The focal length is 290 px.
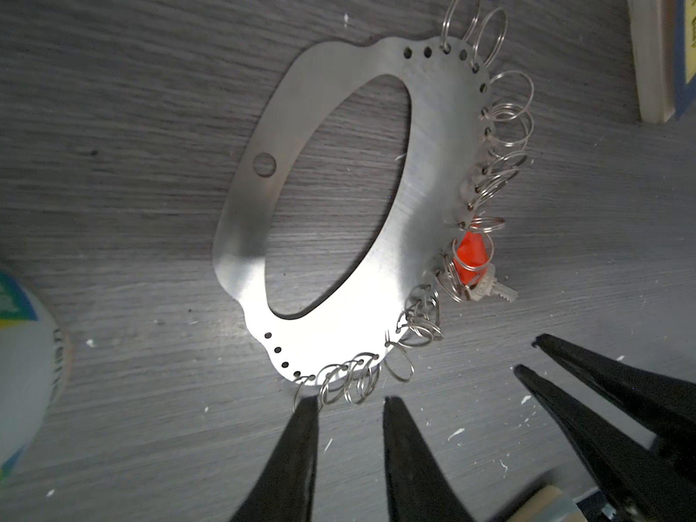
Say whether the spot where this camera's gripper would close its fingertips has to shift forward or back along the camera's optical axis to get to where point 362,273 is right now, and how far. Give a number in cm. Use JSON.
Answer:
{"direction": "forward", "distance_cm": 5.7}

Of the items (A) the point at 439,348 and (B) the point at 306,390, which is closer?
(B) the point at 306,390

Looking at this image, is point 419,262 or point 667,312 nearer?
point 419,262

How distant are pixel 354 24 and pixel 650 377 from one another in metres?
0.185

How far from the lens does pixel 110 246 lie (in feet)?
0.355

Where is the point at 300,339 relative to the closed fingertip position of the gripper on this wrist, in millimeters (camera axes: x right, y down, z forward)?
(-23, -10, 56)

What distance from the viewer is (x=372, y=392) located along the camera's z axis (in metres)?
0.186

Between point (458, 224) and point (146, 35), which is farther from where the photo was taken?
point (458, 224)

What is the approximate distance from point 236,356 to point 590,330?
29.9 cm

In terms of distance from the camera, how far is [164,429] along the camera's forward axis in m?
0.142

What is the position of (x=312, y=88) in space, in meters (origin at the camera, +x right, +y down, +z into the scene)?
(-0.014, -0.065, 0.114)

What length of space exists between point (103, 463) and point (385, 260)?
6.25 inches

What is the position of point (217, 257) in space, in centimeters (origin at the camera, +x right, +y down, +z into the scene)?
(-5.5, -0.2, 12.3)

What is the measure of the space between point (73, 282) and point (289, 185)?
0.087m

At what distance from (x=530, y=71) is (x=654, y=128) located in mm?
134

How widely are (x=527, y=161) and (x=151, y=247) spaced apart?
0.646 feet

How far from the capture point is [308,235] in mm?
135

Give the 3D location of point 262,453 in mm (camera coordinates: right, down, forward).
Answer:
(-48, 102, 170)

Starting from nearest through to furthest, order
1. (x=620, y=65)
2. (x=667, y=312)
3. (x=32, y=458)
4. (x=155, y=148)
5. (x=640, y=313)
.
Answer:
1. (x=155, y=148)
2. (x=32, y=458)
3. (x=620, y=65)
4. (x=640, y=313)
5. (x=667, y=312)

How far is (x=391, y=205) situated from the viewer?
146 millimetres

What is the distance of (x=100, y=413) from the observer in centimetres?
12.8

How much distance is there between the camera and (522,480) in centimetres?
31.4

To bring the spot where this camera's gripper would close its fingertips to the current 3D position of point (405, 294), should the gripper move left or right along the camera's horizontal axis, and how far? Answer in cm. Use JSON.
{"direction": "right", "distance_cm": 3.4}

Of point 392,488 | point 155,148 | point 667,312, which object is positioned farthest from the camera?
point 667,312

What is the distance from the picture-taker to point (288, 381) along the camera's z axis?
15.9 cm

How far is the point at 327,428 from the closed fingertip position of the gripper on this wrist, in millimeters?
100

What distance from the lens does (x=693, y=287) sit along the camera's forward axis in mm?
320
